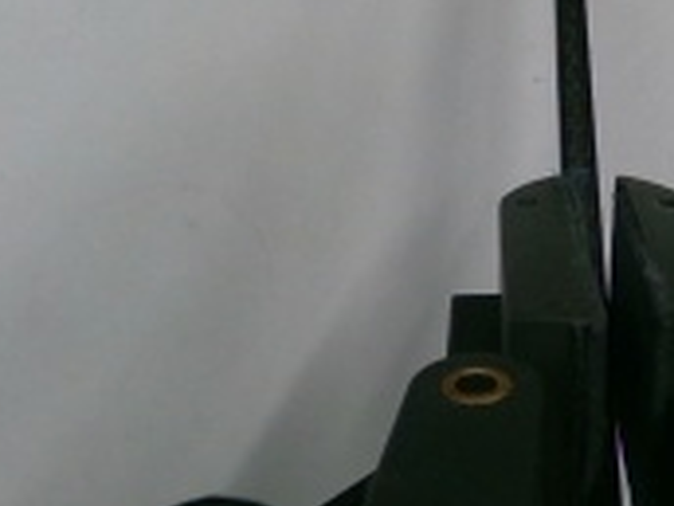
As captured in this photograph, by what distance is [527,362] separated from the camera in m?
0.08

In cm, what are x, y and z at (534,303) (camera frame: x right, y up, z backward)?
(1.9, -0.5, -7.9)

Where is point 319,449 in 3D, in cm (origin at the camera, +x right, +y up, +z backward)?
(-0.2, -3.1, -14.2)

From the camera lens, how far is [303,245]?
15.8 centimetres

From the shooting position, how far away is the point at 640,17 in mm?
176

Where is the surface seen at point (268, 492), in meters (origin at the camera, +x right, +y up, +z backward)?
(-0.010, -0.037, -0.140)

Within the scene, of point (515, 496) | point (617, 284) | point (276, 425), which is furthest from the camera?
point (276, 425)

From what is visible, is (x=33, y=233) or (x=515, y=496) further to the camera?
(x=33, y=233)

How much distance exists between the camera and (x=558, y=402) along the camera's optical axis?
0.254ft

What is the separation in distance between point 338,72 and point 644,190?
8.9 cm

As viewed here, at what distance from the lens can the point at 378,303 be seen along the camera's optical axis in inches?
5.98

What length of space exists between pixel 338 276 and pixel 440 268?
18mm

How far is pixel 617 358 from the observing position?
87mm

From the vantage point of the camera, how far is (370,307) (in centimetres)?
15.2

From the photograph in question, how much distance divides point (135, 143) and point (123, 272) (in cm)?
2.6

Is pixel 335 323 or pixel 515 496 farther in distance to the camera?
pixel 335 323

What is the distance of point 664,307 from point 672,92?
0.11m

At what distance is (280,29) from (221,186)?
0.04 meters

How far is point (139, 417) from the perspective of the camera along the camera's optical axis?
0.15 meters

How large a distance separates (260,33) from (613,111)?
0.243ft

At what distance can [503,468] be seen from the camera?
0.06m

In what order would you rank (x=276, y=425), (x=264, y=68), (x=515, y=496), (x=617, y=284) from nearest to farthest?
1. (x=515, y=496)
2. (x=617, y=284)
3. (x=276, y=425)
4. (x=264, y=68)
